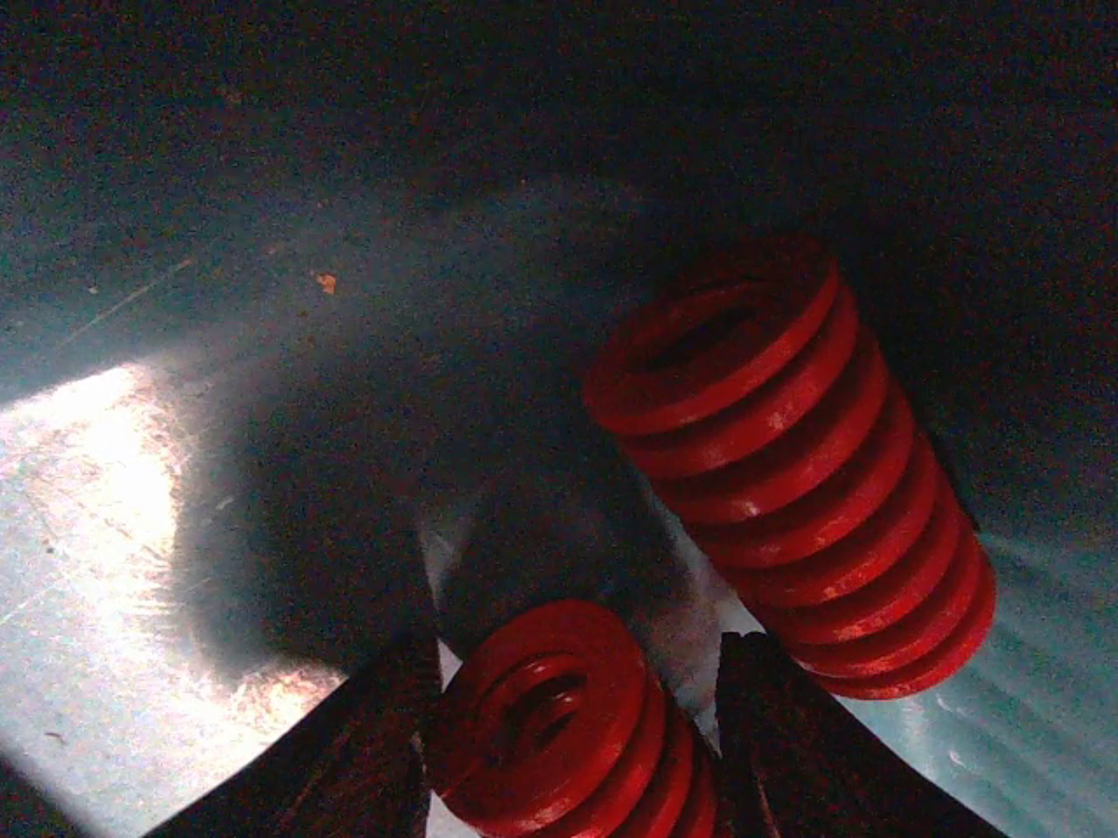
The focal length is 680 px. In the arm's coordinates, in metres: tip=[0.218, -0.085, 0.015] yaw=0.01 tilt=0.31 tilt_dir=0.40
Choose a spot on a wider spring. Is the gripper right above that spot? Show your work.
Wider spring: at (795, 461)
Going straight down, the gripper lands at: (576, 666)
Error right in the image ≈ 0.016 m
Error up in the image ≈ 0.038 m
Image right, in the arm's axes = (cos(yaw), sin(yaw)) = (cos(0.01), sin(0.01)) = (1.000, 0.010)
Image up, in the arm's axes = (-sin(yaw), cos(yaw)) = (-0.010, 1.000)
Move = error right · image right + error up · image up = 0.016 · (1.000, 0.010) + 0.038 · (-0.010, 1.000) = (0.016, 0.038) m
New position = tip + move = (0.218, -0.085) + (0.016, 0.038) = (0.234, -0.047) m
Length of the move = √(0.016² + 0.038²) = 0.041 m
Lined up (within 0.02 m)? 0.041 ≥ 0.02, so no
